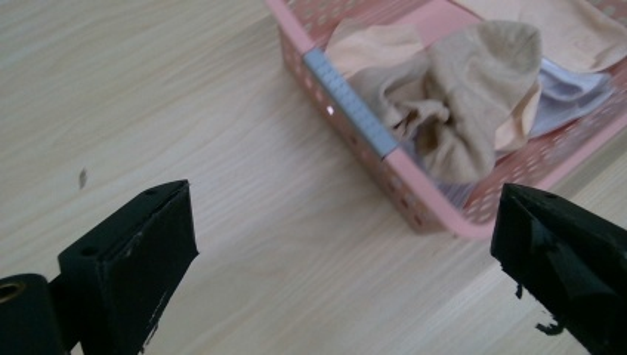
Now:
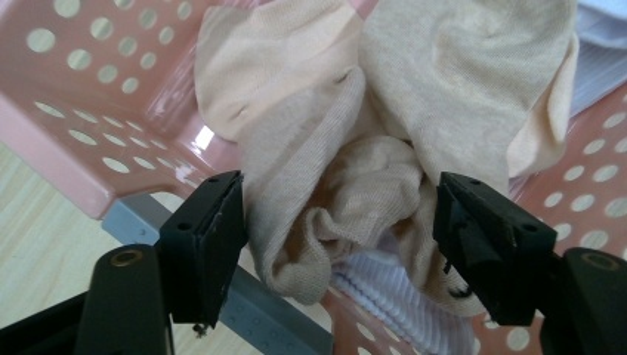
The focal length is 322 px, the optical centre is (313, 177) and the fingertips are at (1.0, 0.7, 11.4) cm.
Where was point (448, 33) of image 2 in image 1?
[475, 61]
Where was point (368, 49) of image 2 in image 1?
[433, 53]
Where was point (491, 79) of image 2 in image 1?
[494, 87]
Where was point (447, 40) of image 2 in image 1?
[474, 64]
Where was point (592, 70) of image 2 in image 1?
[550, 113]
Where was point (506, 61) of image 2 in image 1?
[503, 79]
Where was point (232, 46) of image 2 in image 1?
[352, 39]
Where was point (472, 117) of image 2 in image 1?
[481, 101]
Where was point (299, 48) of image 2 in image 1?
[387, 53]
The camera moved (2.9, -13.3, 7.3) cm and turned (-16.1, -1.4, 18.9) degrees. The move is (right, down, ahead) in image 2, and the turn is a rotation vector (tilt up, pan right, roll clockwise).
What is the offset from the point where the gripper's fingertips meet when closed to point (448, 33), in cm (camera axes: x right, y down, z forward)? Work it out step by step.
In image 1: (475, 61)
Lens distortion: small
Without the rotation = (475, 61) rotated by (16.1, 1.4, -18.9) degrees = (444, -119)
Disparity in y = -119 - 33 = -152 px
Pixels from centre = -119 - 177 = -296 px
Depth = (focal length * move down - pixels from centre * move ahead) / disparity = (322 * (-13.3) - (-296) * 7.3) / (-152) = (-4282.6 - (-2160.8)) / (-152) = -2121.8 / (-152) = 14.0 cm
Right of the camera = (x - centre x) * depth / focal length = (448 - 313) * 14.0 / 322 = 5.9 cm
Down from the camera = (y - centre y) * depth / focal length = (33 - 177) * 14.0 / 322 = -6.3 cm
From the fingertips = (right, down, depth) - fingertips = (5.9, -6.3, 14.0) - (1.0, 0.7, 11.4) = (4.9, -7.0, 2.6) cm
Between the fingers? no
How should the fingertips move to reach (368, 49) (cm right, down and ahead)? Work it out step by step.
In image 1: (433, 53)
Lens distortion: small
Without the rotation = (433, 53) rotated by (16.1, 1.4, -18.9) degrees = (393, -111)
Disparity in y = -111 - 49 = -160 px
Pixels from centre = -111 - 177 = -288 px
Depth = (focal length * move down - pixels from centre * move ahead) / disparity = (322 * (-13.3) - (-288) * 7.3) / (-160) = (-4282.6 - (-2102.4)) / (-160) = -2180.2 / (-160) = 13.6 cm
Right of the camera = (x - centre x) * depth / focal length = (368 - 313) * 13.6 / 322 = 2.3 cm
Down from the camera = (y - centre y) * depth / focal length = (49 - 177) * 13.6 / 322 = -5.4 cm
From the fingertips = (right, down, depth) - fingertips = (2.3, -5.4, 13.6) - (1.0, 0.7, 11.4) = (1.3, -6.1, 2.2) cm
Between the fingers? no
